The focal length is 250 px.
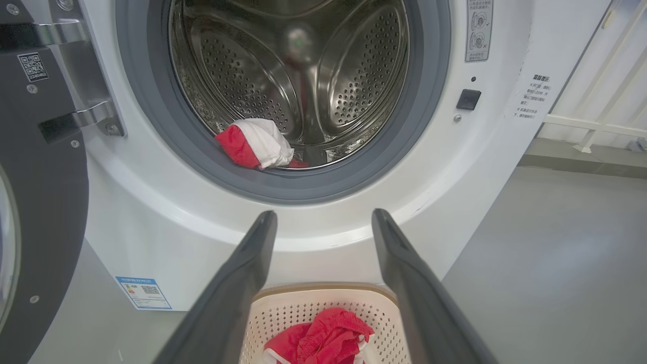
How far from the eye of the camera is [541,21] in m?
0.220

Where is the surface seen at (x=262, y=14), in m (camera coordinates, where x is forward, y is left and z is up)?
(0.500, 0.132, 0.381)

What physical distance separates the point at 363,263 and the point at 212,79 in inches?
21.93

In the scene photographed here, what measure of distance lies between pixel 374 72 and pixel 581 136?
1.528 m

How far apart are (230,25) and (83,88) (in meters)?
0.391

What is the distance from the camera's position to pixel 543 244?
80.9cm

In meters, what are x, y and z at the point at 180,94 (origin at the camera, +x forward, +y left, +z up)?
(0.326, 0.196, 0.138)

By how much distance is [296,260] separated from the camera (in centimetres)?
40.5

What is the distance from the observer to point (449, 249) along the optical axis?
415mm

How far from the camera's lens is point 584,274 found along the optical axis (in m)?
0.715

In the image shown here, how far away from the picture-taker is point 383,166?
328 millimetres

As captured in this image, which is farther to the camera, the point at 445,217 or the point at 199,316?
the point at 445,217

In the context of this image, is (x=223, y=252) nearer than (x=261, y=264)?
No

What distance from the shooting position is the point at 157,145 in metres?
0.295

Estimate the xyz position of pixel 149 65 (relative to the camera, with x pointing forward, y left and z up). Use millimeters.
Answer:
(242, 180, 133)

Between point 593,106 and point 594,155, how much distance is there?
27.0cm

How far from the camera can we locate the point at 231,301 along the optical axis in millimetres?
69

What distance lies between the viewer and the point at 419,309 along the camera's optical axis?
64 millimetres

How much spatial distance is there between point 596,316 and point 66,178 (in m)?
1.084

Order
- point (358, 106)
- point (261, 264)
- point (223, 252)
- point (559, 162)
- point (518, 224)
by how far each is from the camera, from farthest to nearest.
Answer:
point (559, 162)
point (518, 224)
point (358, 106)
point (223, 252)
point (261, 264)

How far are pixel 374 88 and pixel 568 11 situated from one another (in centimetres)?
37.6

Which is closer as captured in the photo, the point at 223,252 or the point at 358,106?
the point at 223,252

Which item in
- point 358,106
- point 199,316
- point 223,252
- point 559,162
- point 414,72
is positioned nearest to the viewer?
point 199,316
